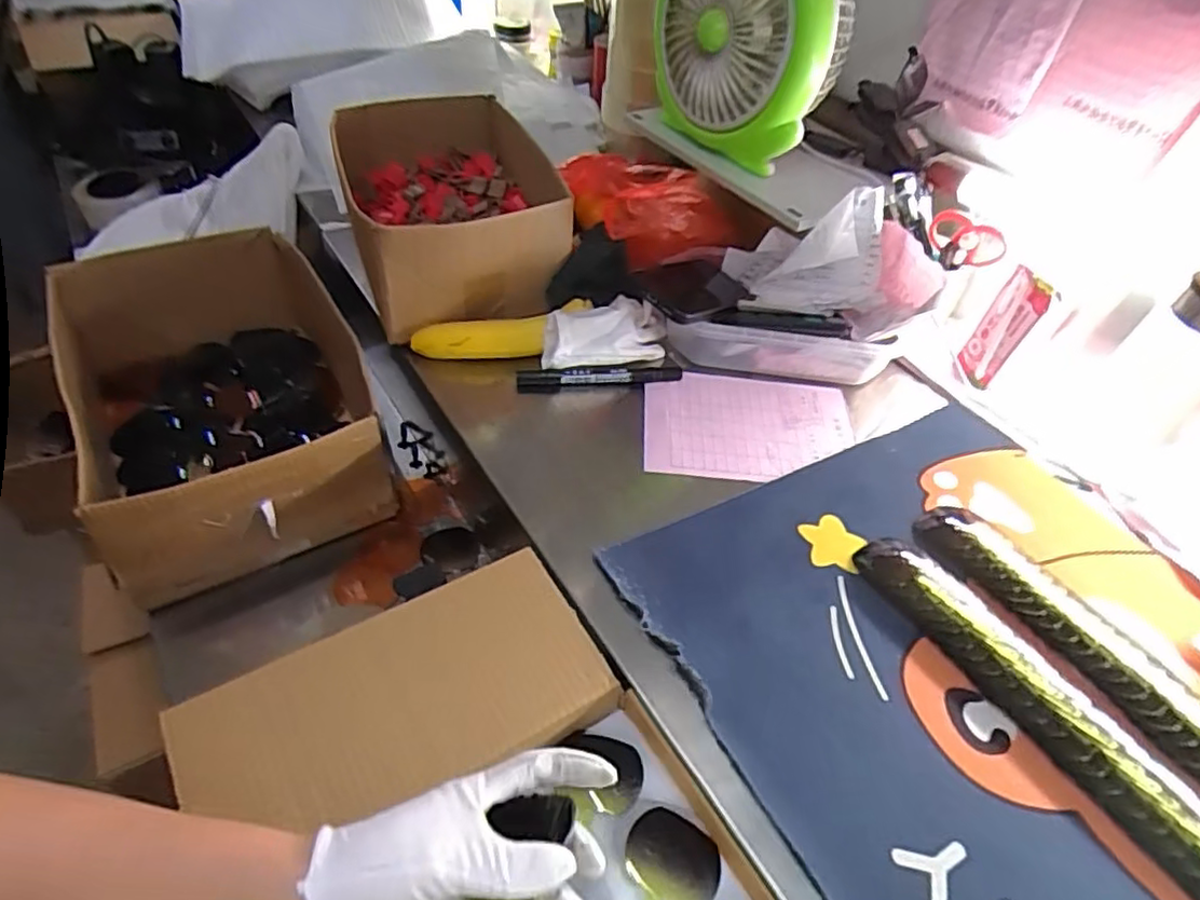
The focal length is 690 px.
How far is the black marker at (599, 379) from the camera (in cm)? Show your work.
Edge pixels: (516, 382), (683, 375)
Physical size parallel to the image plane ≈ 17.0 cm
Size in pixels = √((683 - 516)² + (382 - 375)²) = 167 px
Depth = focal length · physical size / size in pixels = 690 · 17.0 / 167 = 70.2 cm
